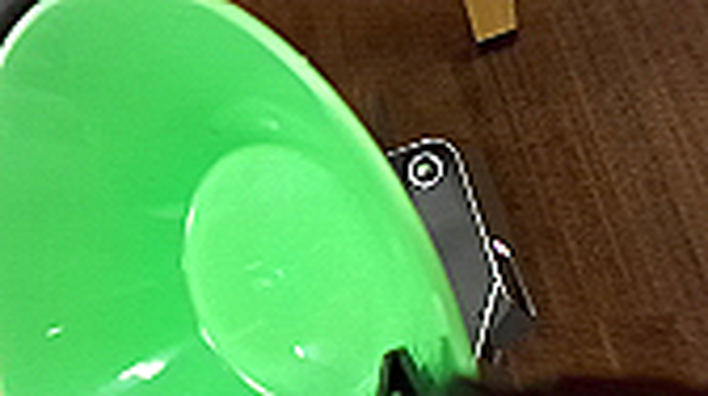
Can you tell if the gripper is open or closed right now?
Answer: No, too little of the gripper is in view to tell whether it's open or closed.
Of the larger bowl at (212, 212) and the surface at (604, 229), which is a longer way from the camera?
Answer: surface at (604, 229)
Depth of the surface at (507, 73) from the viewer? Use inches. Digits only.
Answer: 33.8
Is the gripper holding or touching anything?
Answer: A dark tip at the bottom overlaps the edge of the green bowl and may be touching it, but a firm hold isn't clear from this view.
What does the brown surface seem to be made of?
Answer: It looks like dark wood, or something with a wood-grain finish.
